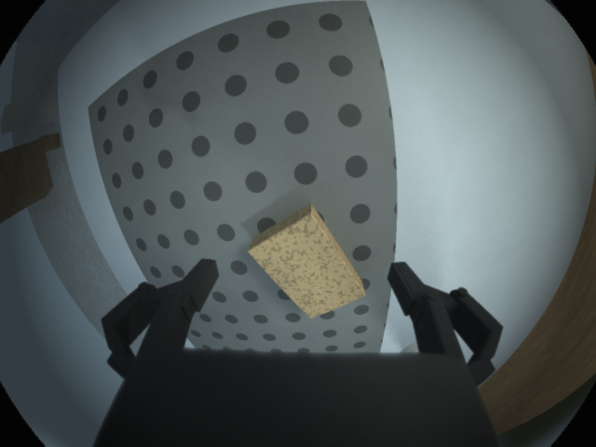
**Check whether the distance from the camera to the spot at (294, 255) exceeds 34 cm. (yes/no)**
no

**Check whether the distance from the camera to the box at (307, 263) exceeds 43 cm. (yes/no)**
no

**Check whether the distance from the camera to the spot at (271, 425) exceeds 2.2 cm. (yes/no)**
no

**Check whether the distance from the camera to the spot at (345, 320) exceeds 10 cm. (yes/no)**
yes

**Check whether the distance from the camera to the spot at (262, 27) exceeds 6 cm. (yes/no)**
yes

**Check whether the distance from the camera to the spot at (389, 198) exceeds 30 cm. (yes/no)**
no

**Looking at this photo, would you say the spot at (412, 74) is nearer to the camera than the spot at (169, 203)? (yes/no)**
yes

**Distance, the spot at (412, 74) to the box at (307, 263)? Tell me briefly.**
19.6 cm

